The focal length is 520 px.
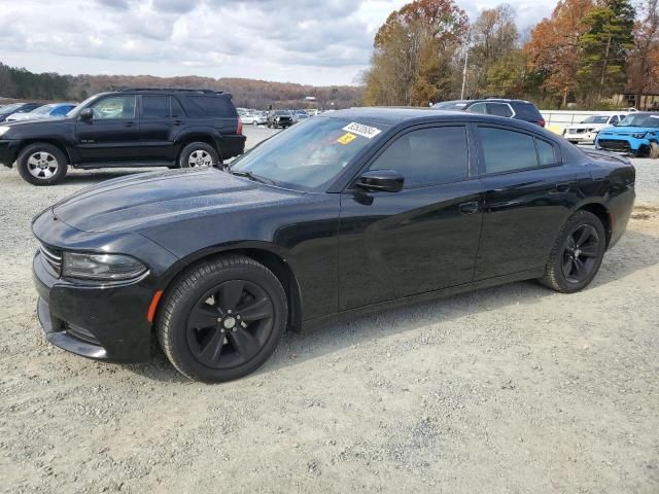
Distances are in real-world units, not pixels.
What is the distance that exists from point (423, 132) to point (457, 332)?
1.50 metres

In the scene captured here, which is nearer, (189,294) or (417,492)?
(417,492)

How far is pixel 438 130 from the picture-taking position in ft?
12.5

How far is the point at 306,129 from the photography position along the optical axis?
4.15 metres

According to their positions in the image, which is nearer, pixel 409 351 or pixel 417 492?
pixel 417 492

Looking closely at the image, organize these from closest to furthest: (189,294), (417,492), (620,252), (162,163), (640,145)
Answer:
(417,492)
(189,294)
(620,252)
(162,163)
(640,145)

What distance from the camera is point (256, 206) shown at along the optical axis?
3.11 metres

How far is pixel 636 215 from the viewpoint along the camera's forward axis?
26.0ft

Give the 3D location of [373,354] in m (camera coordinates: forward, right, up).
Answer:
(3.46, 0.29, -0.72)

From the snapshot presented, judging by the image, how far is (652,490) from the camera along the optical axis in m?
2.34

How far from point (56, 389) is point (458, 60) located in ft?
205

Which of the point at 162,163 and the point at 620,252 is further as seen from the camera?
the point at 162,163

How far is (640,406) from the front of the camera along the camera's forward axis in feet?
9.79

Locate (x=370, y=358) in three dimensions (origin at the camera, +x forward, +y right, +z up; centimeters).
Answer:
(341, 27, -74)

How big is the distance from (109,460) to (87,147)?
333 inches

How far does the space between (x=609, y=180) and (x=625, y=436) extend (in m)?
2.76

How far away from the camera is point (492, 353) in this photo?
3.54m

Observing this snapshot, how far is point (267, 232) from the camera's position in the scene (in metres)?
3.04

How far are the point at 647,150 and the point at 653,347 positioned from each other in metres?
16.7

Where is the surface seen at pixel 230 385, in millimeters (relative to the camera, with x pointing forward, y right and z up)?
(3049, -587, -819)

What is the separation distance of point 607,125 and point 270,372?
77.3 ft

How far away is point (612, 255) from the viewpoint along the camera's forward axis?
235 inches

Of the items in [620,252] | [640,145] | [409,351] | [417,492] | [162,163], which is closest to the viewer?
[417,492]
